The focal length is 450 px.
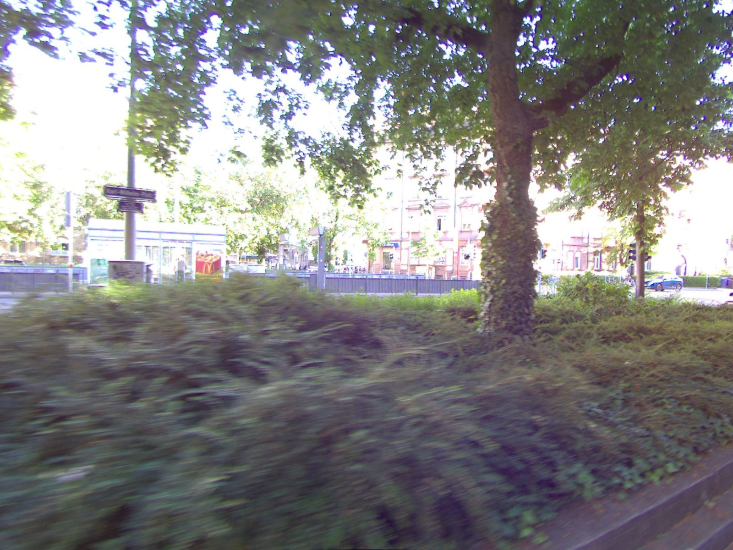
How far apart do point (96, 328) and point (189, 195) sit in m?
40.5

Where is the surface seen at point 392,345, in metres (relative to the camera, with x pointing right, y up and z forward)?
(0.28, -0.75, 4.94)

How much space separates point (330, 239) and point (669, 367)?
38.2m

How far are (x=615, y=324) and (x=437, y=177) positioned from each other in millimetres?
4658

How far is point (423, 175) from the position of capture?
9.64m

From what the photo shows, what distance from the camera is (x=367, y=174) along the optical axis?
1042cm

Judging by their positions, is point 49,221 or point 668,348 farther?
point 49,221

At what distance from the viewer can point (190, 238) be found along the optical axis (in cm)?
1938

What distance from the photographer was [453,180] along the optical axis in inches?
289

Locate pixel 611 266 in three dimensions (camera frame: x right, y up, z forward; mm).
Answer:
(30605, 1080, 56114)

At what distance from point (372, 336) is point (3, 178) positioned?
38.8m

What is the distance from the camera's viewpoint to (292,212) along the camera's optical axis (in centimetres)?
3704

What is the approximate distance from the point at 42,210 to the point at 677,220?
7038cm

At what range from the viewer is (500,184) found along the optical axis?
6005 millimetres

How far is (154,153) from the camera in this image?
307 inches

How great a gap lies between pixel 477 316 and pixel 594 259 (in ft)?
184

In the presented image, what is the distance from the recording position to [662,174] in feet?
45.8

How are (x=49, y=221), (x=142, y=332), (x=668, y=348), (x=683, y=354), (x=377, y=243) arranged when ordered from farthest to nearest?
(x=377, y=243), (x=49, y=221), (x=668, y=348), (x=683, y=354), (x=142, y=332)

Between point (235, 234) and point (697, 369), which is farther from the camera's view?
point (235, 234)

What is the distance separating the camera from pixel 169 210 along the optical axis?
125ft

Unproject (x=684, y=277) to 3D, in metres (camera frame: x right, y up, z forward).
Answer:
(37.44, -0.30, 52.92)

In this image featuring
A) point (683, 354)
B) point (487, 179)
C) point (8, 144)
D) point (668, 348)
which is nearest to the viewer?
point (683, 354)
